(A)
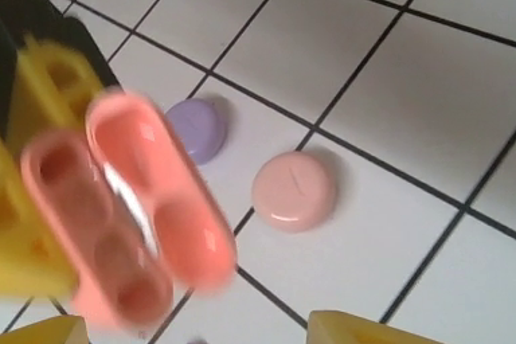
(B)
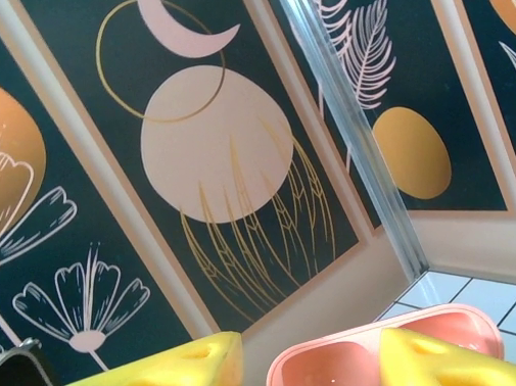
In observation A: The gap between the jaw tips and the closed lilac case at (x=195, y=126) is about 11 in.
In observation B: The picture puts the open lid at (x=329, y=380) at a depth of 4 in.
